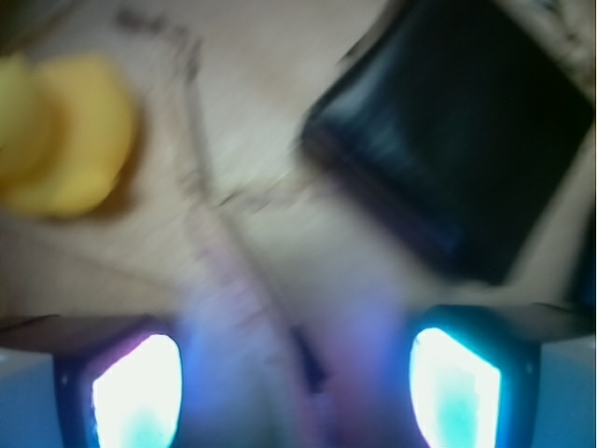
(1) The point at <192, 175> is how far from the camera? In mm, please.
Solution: Somewhere near 68 millimetres.
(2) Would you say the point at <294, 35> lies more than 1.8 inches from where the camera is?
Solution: yep
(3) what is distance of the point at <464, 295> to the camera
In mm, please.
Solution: That's 69 millimetres.
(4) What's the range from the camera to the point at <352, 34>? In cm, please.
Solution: It's about 7.1 centimetres away.
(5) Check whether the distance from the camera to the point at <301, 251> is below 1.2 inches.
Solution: nope
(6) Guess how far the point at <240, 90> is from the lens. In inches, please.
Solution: Somewhere near 2.7 inches.
